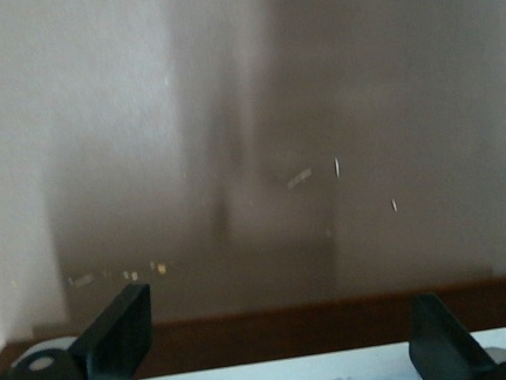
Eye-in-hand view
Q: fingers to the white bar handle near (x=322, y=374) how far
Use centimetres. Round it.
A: About 3 cm.
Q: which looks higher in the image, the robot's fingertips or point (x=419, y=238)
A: Point (x=419, y=238).
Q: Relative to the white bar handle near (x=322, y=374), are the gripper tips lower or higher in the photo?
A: Higher.
